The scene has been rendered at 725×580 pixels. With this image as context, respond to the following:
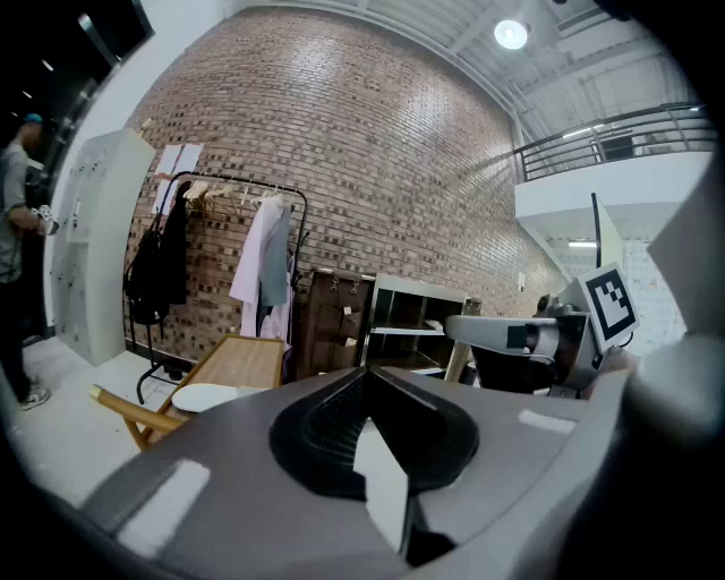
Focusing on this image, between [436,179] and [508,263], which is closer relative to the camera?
[436,179]

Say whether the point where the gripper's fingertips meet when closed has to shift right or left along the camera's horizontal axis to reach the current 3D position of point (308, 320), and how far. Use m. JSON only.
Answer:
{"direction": "left", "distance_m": 0.287}

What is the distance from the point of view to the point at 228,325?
1.09 meters

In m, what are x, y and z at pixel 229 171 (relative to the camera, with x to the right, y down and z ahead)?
(-1.014, -0.872, 0.948)

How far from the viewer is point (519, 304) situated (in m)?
2.44

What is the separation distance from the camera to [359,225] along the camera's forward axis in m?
1.35

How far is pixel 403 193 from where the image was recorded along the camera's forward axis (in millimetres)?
1444

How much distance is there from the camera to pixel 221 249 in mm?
1022

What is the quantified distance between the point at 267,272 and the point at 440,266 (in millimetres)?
1557

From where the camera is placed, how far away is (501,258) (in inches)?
81.56

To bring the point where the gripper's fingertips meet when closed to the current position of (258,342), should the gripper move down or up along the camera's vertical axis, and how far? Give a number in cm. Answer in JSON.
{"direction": "down", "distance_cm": 21.4}

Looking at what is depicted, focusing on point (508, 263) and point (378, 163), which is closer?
point (378, 163)

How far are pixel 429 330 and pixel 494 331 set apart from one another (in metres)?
1.05

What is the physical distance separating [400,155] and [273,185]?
3.980 feet

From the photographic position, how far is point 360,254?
4.513ft

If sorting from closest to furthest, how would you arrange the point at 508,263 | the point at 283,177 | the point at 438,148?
the point at 283,177
the point at 438,148
the point at 508,263

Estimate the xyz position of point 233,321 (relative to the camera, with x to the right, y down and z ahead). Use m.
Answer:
(-0.981, 0.265, 1.103)

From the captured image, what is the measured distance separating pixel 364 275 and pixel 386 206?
86.1 centimetres

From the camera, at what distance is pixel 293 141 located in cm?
107.1

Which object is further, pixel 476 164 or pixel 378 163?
pixel 476 164

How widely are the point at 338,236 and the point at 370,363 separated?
97.8cm

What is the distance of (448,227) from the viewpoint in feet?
5.44

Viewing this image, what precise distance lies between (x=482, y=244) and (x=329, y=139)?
2.06 meters

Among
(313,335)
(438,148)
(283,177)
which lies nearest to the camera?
(313,335)

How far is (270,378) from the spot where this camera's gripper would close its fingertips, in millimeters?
573

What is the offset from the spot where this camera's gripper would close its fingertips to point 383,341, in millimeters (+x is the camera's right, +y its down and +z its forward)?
(164, 416, 1292)

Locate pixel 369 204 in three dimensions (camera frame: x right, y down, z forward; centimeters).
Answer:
(5.6, -69.0, 135.1)
